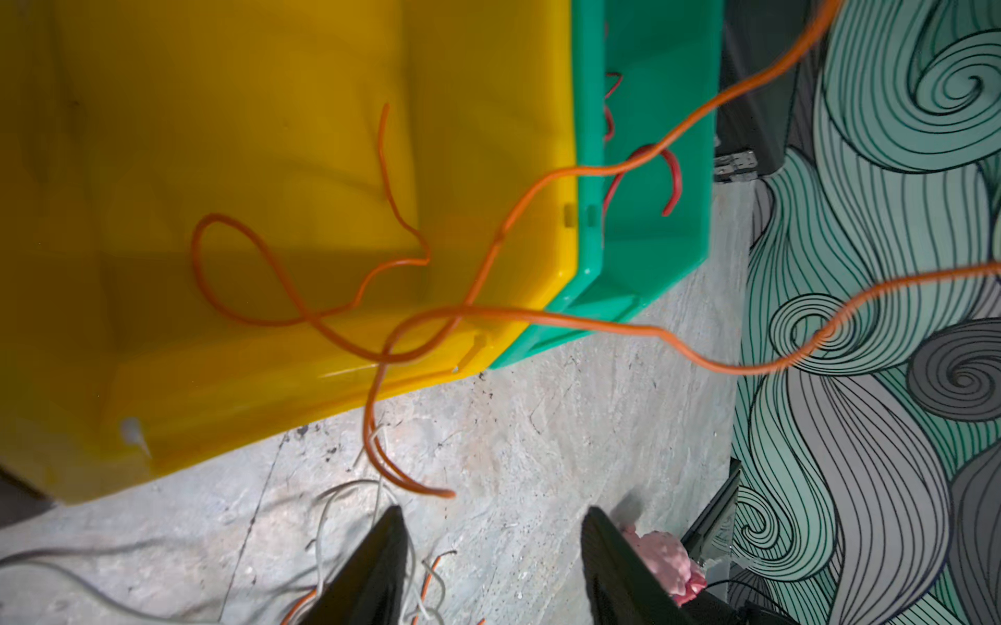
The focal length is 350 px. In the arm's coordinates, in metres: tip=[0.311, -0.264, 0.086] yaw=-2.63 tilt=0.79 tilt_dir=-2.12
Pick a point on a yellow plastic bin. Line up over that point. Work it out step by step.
Yellow plastic bin: pixel (175, 111)
Going straight down, the gripper lands at: (369, 430)
Gap right in the image ≈ -0.055 m
Gap up in the image ≈ 0.106 m
Image right, in the arm's axes = (cos(yaw), sin(yaw)) = (cos(-2.63), sin(-2.63)) = (-0.872, -0.490)
Image up, in the arm's axes = (-sin(yaw), cos(yaw)) = (0.490, -0.872)
Move = gap right × image right + gap up × image up = -0.055 × (-0.872, -0.490) + 0.106 × (0.490, -0.872) = (0.100, -0.065) m
New position = tip + move = (0.311, -0.264) + (0.100, -0.065) = (0.411, -0.329) m
Length of the move = √(0.100² + (-0.065)²) = 0.119 m
Lined up before moving (within 0.02 m)? 0.119 ≥ 0.02, so no
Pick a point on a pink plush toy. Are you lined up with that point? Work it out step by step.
Pink plush toy: pixel (662, 552)
Going straight down, the gripper lands at: (369, 430)
Gap right in the image ≈ 0.224 m
Gap up in the image ≈ -0.148 m
Image right, in the arm's axes = (cos(yaw), sin(yaw)) = (cos(-2.63), sin(-2.63)) = (-0.872, -0.490)
Image up, in the arm's axes = (-sin(yaw), cos(yaw)) = (0.490, -0.872)
Move = gap right × image right + gap up × image up = 0.224 × (-0.872, -0.490) + (-0.148) × (0.490, -0.872) = (-0.268, 0.019) m
New position = tip + move = (0.311, -0.264) + (-0.268, 0.019) = (0.043, -0.245) m
Length of the move = √((-0.268)² + 0.019²) = 0.269 m
Lined up (within 0.02 m)? 0.269 ≥ 0.02, so no
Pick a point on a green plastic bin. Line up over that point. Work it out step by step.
Green plastic bin: pixel (665, 37)
Going straight down, the gripper lands at: (369, 430)
Gap right in the image ≈ 0.137 m
Gap up in the image ≈ 0.177 m
Image right, in the arm's axes = (cos(yaw), sin(yaw)) = (cos(-2.63), sin(-2.63)) = (-0.872, -0.490)
Image up, in the arm's axes = (-sin(yaw), cos(yaw)) = (0.490, -0.872)
Move = gap right × image right + gap up × image up = 0.137 × (-0.872, -0.490) + 0.177 × (0.490, -0.872) = (-0.033, -0.221) m
New position = tip + move = (0.311, -0.264) + (-0.033, -0.221) = (0.278, -0.485) m
Length of the move = √((-0.033)² + (-0.221)²) = 0.223 m
Lined up before moving (within 0.02 m)? 0.223 ≥ 0.02, so no
